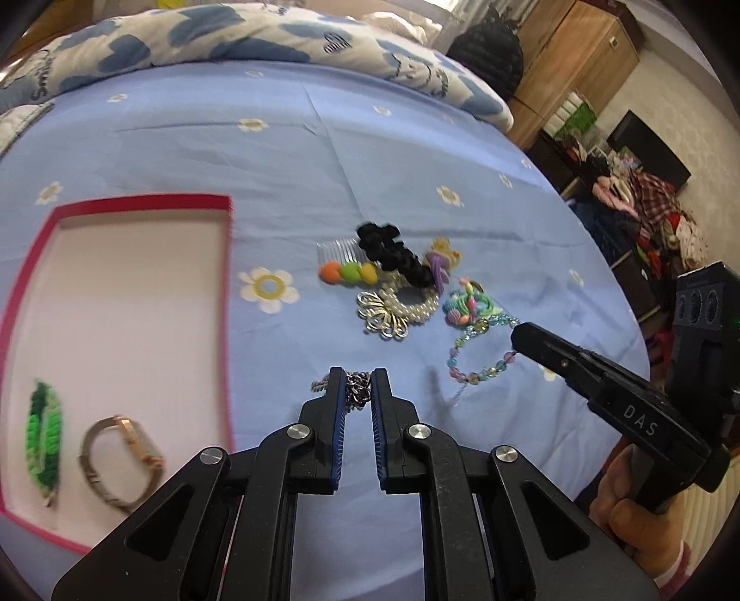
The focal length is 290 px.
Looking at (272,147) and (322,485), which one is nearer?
(322,485)

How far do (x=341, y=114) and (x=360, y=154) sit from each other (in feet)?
0.510

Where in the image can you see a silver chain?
[357,393]

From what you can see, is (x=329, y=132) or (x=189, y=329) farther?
(x=329, y=132)

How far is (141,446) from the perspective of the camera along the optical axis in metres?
0.110

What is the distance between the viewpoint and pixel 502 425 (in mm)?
223

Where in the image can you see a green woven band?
[44, 438]

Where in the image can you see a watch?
(123, 455)

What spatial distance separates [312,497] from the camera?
14.8 cm

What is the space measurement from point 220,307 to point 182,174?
0.189 meters

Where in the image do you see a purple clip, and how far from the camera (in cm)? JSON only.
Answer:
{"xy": [440, 268], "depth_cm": 25.4}

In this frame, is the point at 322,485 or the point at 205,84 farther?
the point at 205,84

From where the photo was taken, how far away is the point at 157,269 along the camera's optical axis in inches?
7.64

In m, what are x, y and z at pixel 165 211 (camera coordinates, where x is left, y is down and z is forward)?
(0.183, -0.090, 0.217)

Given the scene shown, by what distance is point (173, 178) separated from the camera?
251 mm

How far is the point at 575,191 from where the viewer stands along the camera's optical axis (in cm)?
140.1

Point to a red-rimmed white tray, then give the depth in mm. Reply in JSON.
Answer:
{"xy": [227, 296], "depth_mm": 198}

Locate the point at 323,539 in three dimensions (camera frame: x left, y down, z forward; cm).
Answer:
(2.1, 14.6, 13.2)

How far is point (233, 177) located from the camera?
0.920ft

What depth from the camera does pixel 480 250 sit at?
0.368 m

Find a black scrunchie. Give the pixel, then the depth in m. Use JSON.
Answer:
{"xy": [393, 252], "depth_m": 0.253}

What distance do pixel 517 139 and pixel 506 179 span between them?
1.621 metres

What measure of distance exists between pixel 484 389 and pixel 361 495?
0.150 metres
